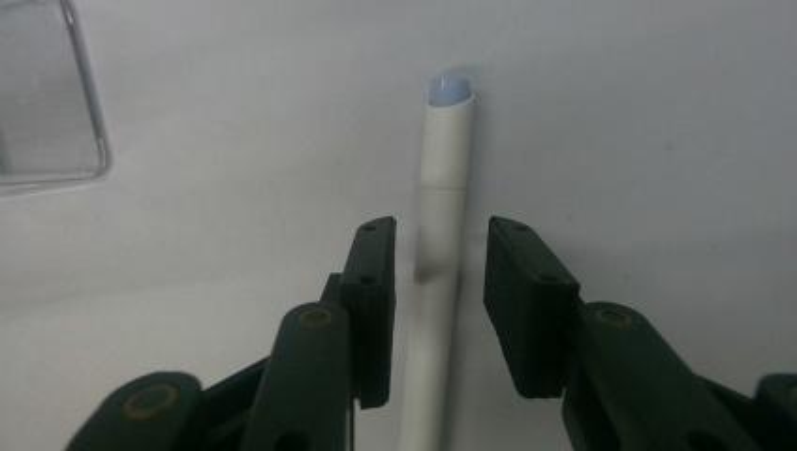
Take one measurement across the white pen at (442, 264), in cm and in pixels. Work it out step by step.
Real span ≈ 1.2 cm
Endpoints: (417, 263), (460, 266)
Span in pixels = √((460 − 417)² + (266 − 263)²) = 43 px
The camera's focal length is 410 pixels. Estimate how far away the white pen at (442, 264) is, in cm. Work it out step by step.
Distance = focal length × real span ÷ span in pixels = 410 × 1.2 ÷ 43 = 11.4 cm
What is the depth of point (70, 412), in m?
0.16
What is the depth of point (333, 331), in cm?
6.4
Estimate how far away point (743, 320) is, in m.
0.11
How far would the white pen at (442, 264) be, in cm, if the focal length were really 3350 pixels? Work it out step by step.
Distance = focal length × real span ÷ span in pixels = 3350 × 1.2 ÷ 43 = 93.5 cm
